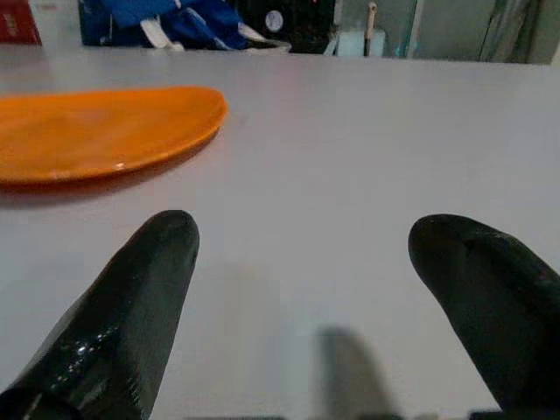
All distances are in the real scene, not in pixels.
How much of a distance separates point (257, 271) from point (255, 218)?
1.74 inches

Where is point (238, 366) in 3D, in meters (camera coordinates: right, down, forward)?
(-0.013, 0.053, 0.116)

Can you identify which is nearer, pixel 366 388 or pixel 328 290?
pixel 366 388

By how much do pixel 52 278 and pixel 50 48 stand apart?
2.841 ft

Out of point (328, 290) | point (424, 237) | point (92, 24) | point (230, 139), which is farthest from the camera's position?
point (92, 24)

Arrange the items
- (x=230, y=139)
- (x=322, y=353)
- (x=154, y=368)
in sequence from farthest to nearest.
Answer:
(x=230, y=139)
(x=322, y=353)
(x=154, y=368)

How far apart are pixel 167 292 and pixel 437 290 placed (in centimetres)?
6.8

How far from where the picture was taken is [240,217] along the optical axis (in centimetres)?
19.2

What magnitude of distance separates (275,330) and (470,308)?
2.73 inches

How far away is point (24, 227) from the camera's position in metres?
0.18

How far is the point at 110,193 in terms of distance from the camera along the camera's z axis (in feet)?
0.70

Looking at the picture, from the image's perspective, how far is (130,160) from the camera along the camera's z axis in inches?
8.27

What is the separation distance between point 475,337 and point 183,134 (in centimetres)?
23.2

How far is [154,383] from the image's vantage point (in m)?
0.07

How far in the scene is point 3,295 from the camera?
0.14 meters

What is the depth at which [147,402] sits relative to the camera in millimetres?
69

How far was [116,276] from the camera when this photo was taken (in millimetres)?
66

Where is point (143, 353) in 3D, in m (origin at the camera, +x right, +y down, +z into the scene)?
(-0.025, 0.027, 0.065)

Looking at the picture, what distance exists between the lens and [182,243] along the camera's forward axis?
89 millimetres

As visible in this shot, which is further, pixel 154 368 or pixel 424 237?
pixel 424 237

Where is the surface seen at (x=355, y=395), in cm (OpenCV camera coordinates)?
(2.3, 5.8, 10.7)

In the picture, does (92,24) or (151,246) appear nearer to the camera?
(151,246)

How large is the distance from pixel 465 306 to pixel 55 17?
103.7 centimetres
